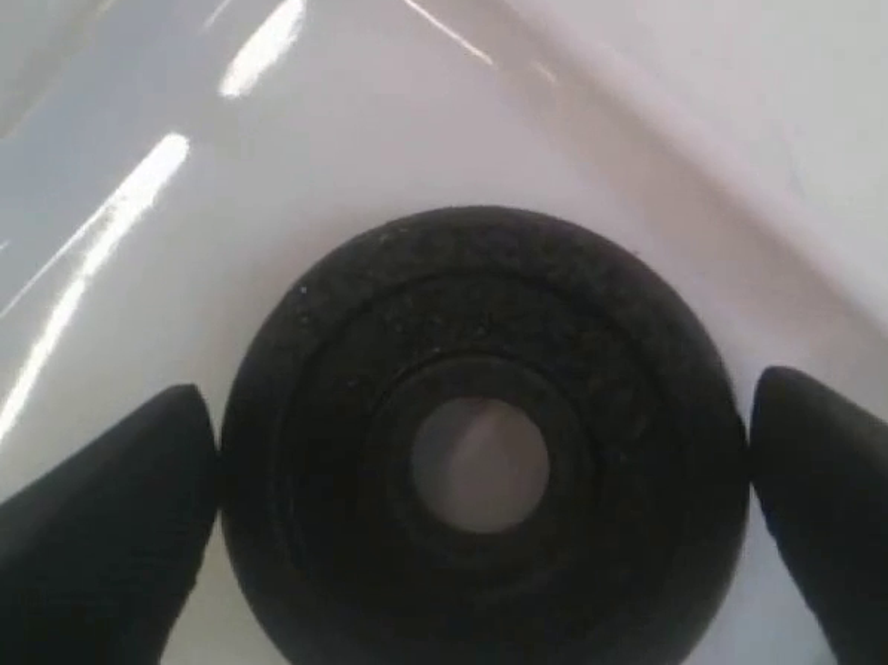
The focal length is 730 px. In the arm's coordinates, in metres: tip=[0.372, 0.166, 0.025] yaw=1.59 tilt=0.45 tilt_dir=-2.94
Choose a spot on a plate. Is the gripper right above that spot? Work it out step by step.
Plate: at (625, 429)
Where the gripper would land: (475, 458)
Error right in the picture: about 0.024 m
Error up in the picture: about 0.008 m
Picture right, in the arm's axes = (cos(yaw), sin(yaw)) = (cos(1.59), sin(1.59)) = (-0.019, 1.000)
Picture up, in the arm's axes = (-sin(yaw), cos(yaw)) = (-1.000, -0.019)
Move = error right * picture right + error up * picture up = 0.024 * (-0.019, 1.000) + 0.008 * (-1.000, -0.019) = (-0.008, 0.024) m
New position = tip + move = (0.372, 0.166) + (-0.008, 0.024) = (0.364, 0.190) m
Distance to move = sqrt((-0.008)^2 + 0.024^2) = 0.025 m
Lined up (within 0.02 m)? 0.025 >= 0.02, so no
